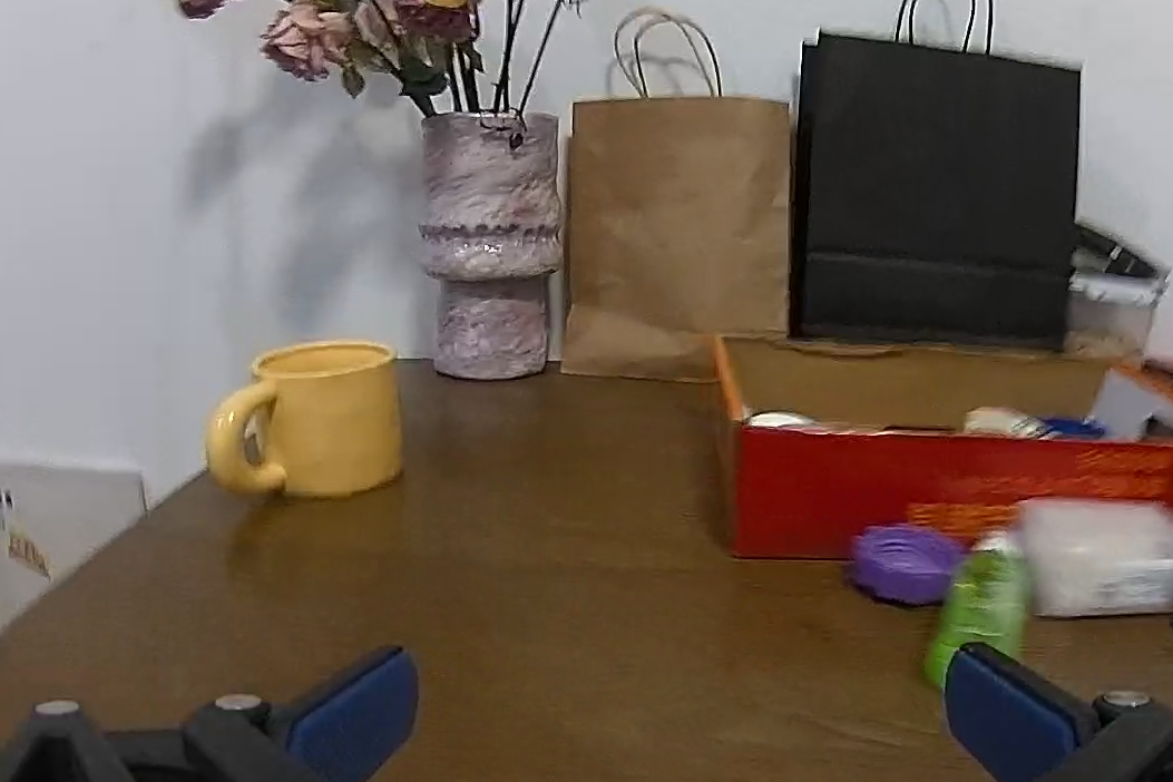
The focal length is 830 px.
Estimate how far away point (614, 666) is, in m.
0.324
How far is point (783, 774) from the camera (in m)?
0.264
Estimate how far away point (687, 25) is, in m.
0.732
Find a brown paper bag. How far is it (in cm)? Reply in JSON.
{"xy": [678, 183], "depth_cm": 73.1}
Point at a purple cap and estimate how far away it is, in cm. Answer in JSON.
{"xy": [896, 565], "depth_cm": 36.7}
